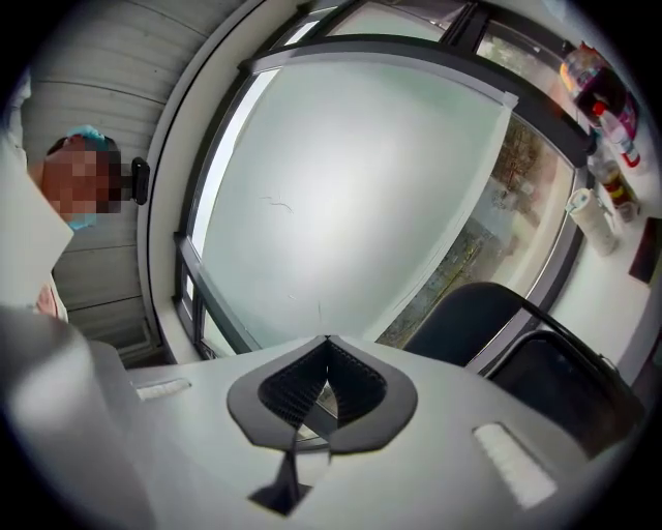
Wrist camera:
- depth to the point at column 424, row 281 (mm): 441
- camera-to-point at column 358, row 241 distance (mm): 519
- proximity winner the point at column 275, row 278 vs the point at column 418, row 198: point at column 418, row 198
